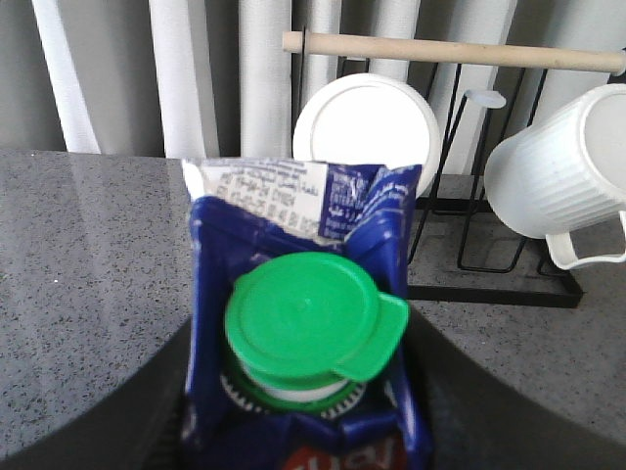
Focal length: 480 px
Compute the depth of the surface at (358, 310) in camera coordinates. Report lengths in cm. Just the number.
8.6
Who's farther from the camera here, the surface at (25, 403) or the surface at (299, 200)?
surface at (25, 403)
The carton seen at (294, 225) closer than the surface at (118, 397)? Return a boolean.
false
